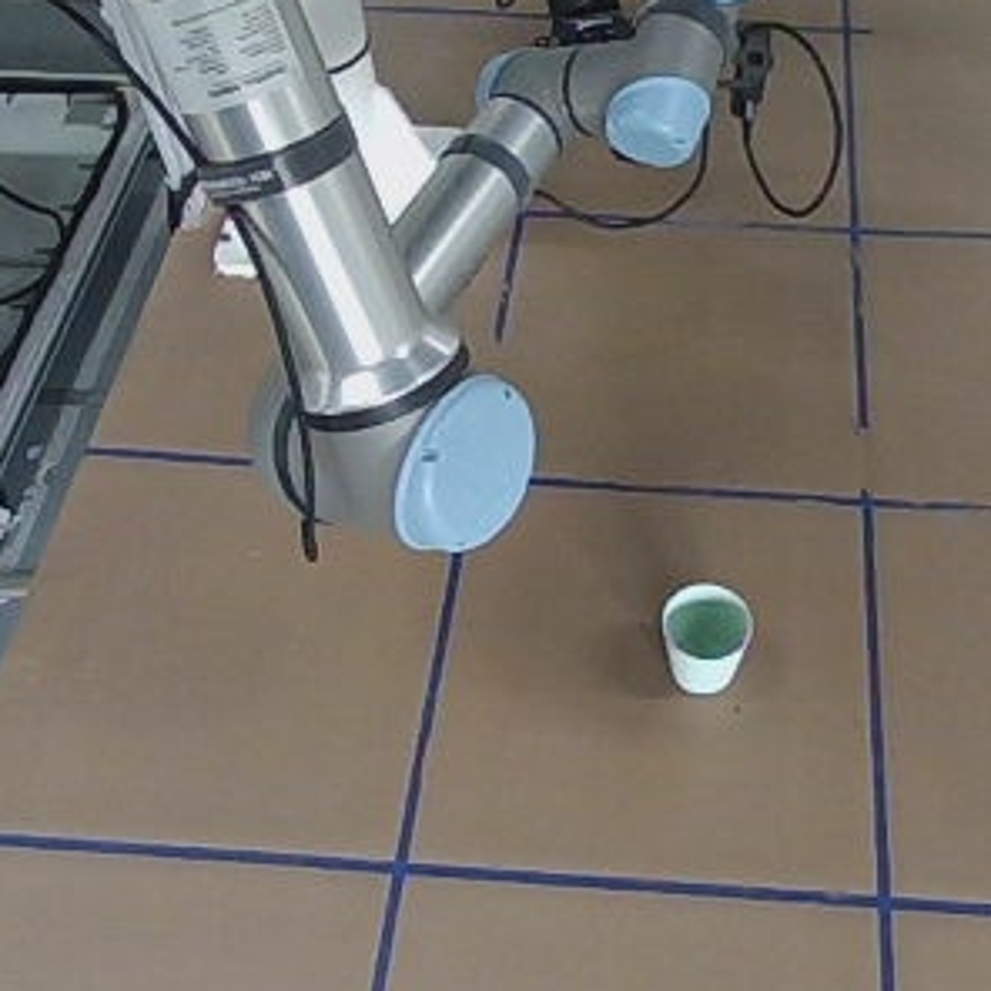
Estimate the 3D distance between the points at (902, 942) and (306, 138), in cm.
74.1
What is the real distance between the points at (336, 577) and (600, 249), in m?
0.518
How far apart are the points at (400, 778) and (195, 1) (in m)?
0.656
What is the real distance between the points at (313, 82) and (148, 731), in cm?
64.5
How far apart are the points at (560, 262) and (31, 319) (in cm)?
141.0
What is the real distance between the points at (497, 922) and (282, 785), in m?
0.224
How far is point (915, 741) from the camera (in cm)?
109.0
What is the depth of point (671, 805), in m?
1.055
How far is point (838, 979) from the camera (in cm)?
97.2
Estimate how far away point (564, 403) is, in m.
1.308
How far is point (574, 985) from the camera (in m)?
0.969
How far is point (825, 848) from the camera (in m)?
1.031
